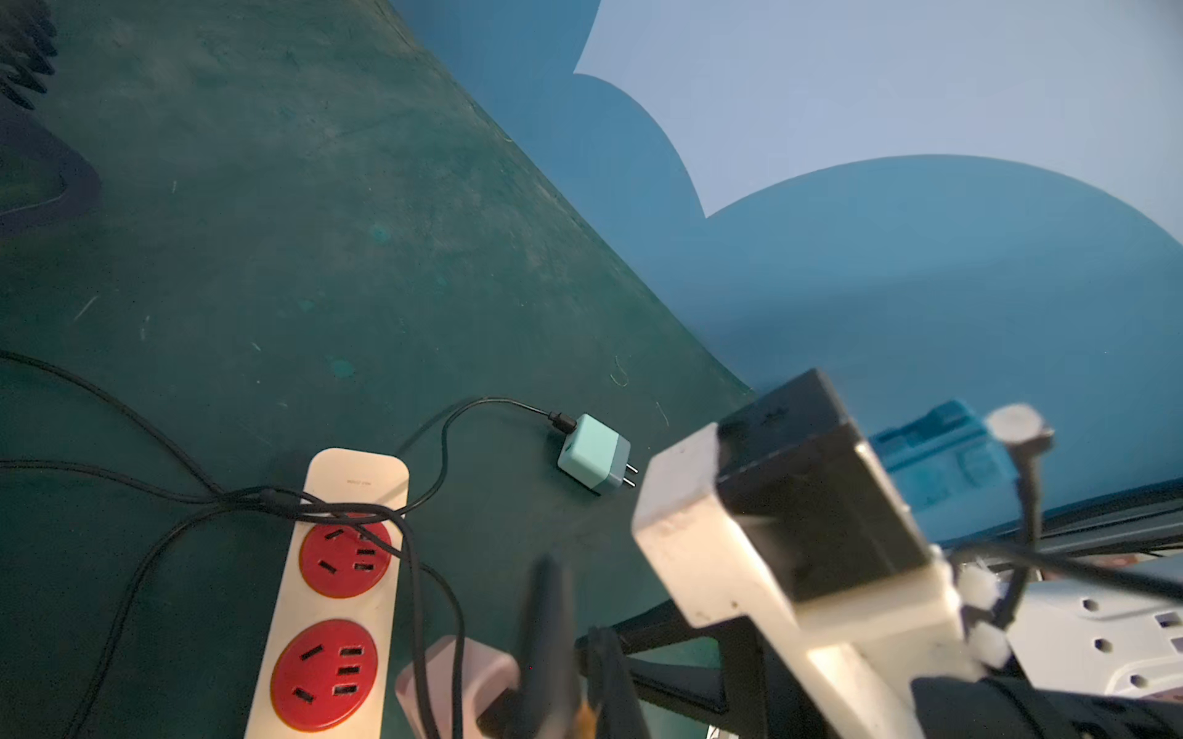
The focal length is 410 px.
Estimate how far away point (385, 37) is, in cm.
39.8
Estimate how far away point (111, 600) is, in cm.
16.0
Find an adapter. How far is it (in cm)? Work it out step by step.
Location: (593, 457)
Endpoints: (583, 484), (619, 434)
Size in pixels = sqrt((619 - 583)^2 + (484 - 434)^2) = 62 px
True size: about 4.3 cm
Depth = focal length * true size / size in pixels = 410 * 4.3 / 62 = 28.4 cm
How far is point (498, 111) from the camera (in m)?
0.47
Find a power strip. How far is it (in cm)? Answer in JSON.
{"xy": [326, 686], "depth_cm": 16.2}
